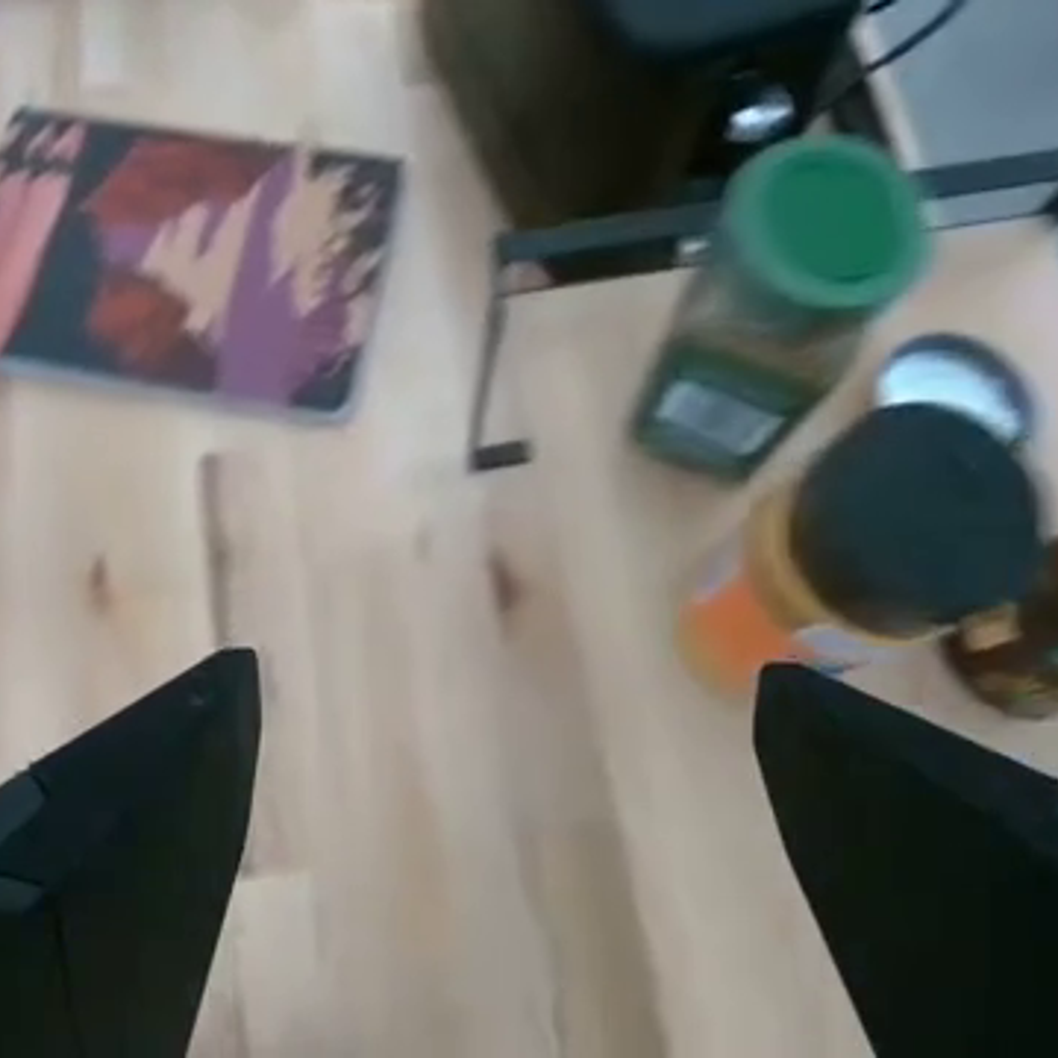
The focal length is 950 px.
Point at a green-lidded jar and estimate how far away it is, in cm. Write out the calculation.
Location: (821, 236)
Opposite edges: (698, 271), (857, 340)
Size in the image = sqrt((857 - 698)**2 + (340 - 271)**2) = 173 px
Real size ~ 3.9 cm
Depth = focal length * real size / size in the image = 950 * 3.9 / 173 = 21.4 cm
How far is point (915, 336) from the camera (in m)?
0.317
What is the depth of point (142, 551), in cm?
44.9
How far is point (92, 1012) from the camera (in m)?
0.064
